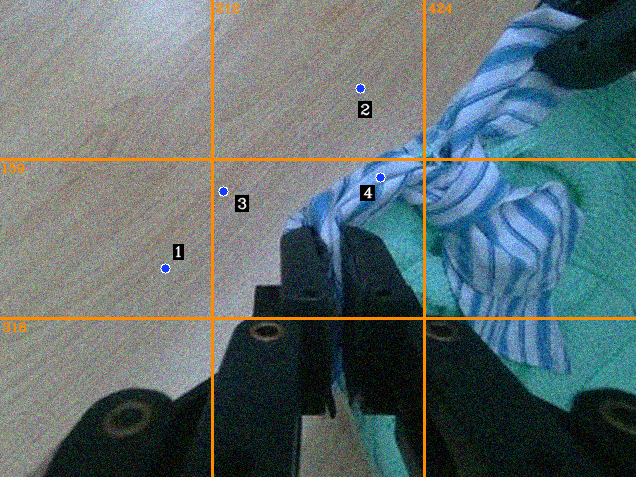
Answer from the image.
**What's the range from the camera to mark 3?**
21.3 cm.

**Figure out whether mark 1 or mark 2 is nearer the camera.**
Mark 1.

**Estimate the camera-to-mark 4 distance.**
9.6 cm.

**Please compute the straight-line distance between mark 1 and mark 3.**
4.8 cm.

